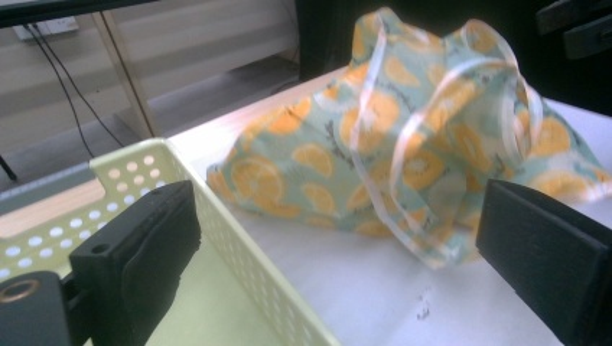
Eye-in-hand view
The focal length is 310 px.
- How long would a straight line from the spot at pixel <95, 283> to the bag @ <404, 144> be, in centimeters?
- Best guess: 19.6 centimeters.
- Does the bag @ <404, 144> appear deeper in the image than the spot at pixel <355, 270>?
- No.
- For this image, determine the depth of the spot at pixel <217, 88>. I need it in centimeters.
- Looks like 194.5 centimeters.
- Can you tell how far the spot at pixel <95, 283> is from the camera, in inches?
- Somewhere near 2.3 inches.
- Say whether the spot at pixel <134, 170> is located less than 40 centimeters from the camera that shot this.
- Yes.
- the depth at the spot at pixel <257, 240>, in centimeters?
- About 30.1 centimeters from the camera.
